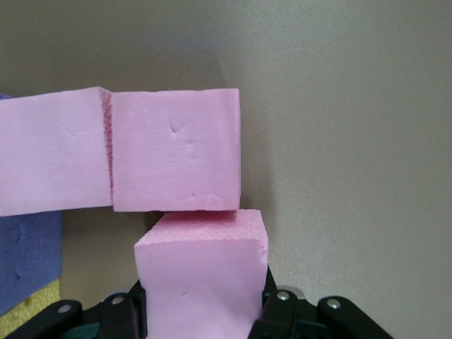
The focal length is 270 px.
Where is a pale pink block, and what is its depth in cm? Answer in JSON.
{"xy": [201, 260], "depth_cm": 11.9}
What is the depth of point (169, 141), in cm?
13.2
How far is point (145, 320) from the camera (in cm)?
12.5
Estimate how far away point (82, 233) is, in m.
0.198
